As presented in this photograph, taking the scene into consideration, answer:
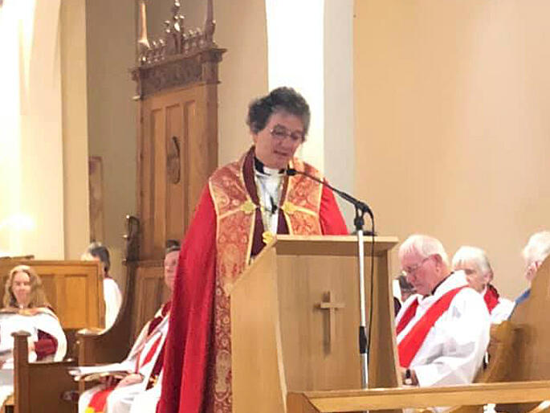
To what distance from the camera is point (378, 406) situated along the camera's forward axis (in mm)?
5165

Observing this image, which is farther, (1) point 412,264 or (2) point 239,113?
(2) point 239,113

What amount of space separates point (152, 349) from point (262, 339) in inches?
195

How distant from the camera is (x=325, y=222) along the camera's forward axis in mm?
7812

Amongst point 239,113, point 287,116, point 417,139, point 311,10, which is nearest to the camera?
point 287,116

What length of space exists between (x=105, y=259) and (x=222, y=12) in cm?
350

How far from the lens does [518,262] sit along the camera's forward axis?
14.7 metres

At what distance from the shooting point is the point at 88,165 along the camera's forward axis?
923 inches

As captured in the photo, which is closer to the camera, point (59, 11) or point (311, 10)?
point (311, 10)

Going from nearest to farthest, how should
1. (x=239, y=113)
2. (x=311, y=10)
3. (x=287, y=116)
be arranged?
(x=287, y=116) < (x=311, y=10) < (x=239, y=113)

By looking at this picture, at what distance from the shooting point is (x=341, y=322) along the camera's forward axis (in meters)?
6.26

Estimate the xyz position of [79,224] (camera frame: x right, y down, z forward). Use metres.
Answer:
(-2.07, 0.19, 20.95)

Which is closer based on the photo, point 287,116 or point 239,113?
point 287,116

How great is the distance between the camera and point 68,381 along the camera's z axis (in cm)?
1296

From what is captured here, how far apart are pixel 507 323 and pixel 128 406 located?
3087mm

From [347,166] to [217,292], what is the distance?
3319 millimetres

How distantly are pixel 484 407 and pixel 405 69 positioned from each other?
9.27 meters

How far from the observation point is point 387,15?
56.1ft

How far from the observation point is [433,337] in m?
8.17

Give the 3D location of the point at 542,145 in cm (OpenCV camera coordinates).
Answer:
(195, -45, 1439)

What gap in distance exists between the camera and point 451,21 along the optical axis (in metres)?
16.1

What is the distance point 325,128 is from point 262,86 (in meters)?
8.80

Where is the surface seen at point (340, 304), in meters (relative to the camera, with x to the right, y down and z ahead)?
(0.21, 0.31, 6.20)
